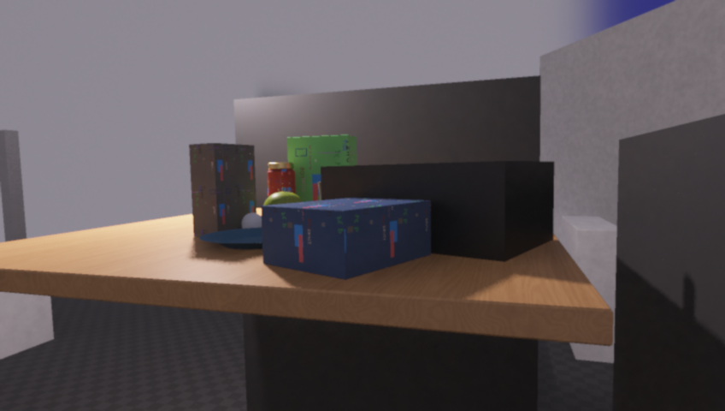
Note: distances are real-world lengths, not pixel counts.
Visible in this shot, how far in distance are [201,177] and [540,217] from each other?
0.562m

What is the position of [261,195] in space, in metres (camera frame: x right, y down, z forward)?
(-0.332, -0.032, 1.456)

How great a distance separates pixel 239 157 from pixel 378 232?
0.423m

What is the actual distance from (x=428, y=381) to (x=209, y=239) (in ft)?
3.010

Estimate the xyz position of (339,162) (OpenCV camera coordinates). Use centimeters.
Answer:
(-5.1, -9.7, 99.9)

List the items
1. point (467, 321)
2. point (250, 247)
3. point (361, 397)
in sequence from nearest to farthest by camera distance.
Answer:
point (467, 321), point (250, 247), point (361, 397)

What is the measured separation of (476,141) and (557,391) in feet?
4.788

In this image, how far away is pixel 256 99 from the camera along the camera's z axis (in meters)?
1.433

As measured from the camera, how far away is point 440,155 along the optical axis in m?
1.269

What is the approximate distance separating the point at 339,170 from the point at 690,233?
539mm

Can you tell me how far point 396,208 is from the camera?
520 mm

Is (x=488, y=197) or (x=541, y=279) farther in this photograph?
(x=488, y=197)

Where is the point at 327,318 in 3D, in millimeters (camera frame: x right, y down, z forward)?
(-34, 107, 421)

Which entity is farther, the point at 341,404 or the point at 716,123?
the point at 341,404

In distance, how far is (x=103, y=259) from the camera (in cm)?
60.2

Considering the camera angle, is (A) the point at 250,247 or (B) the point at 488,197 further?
(A) the point at 250,247

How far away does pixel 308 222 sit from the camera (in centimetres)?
48.8

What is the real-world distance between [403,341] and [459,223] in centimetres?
87.5

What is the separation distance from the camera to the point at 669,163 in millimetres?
760

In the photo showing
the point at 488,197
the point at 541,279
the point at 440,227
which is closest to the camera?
the point at 541,279

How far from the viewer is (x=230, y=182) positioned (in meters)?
0.800

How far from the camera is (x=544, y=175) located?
0.639m

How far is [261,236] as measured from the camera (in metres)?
0.753
